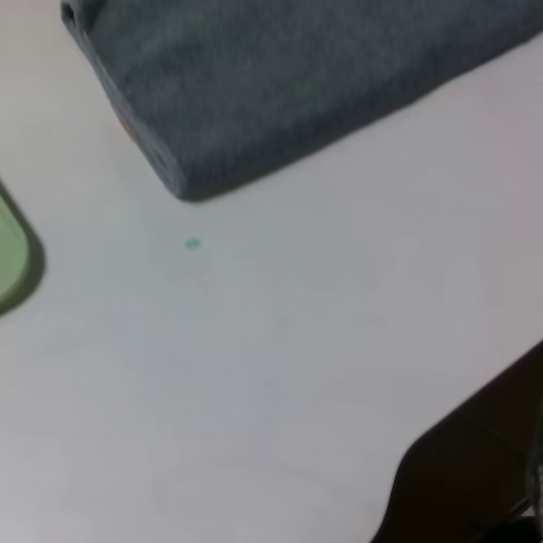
Input: The cloth near <230, 83>, relative to the gripper: left side or right side?
Output: Right.
Input: How far ahead of the fingertips is the cloth near <230, 83>, measured along the gripper's pointing direction?
Output: 14.4 inches.
Input: How should the TCP move vertically in its camera image, up or down, to point straight at the cloth near <230, 83>?
Output: Up.
